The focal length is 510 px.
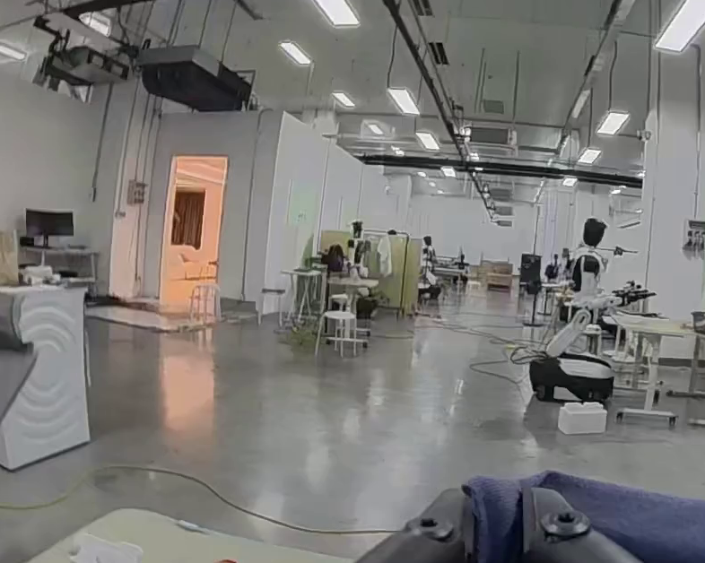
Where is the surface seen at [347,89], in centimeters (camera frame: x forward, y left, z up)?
(774.5, 18.5, 301.2)

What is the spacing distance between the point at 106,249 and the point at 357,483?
6255mm

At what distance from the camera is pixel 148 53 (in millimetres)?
6322

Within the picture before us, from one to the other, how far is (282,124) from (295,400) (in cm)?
453.7

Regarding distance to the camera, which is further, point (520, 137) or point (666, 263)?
point (520, 137)

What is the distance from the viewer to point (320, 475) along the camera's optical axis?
252.0 centimetres

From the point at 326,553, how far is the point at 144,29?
301.95 inches

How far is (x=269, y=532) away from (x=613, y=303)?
10.285 ft

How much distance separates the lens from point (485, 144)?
7.649 meters

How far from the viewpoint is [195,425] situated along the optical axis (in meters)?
3.096

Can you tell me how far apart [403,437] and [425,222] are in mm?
4984

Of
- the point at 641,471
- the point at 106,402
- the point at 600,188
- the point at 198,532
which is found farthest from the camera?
the point at 600,188

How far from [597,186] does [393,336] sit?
12.244 feet

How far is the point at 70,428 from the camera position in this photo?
2.420 m

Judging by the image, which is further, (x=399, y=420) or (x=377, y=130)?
(x=377, y=130)

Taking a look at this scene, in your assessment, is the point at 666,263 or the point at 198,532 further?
the point at 666,263

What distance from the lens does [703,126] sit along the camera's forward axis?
16.290 ft

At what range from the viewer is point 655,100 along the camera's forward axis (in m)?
5.297

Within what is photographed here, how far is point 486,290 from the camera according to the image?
23.809 feet

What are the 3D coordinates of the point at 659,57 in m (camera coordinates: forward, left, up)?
(5.227, -3.760, 2.945)

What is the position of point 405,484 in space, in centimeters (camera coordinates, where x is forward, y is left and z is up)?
(243.6, -22.9, -102.2)

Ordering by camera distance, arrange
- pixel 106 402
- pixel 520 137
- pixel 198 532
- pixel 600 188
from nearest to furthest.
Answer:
1. pixel 198 532
2. pixel 106 402
3. pixel 600 188
4. pixel 520 137

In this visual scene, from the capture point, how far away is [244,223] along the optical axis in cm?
727.4
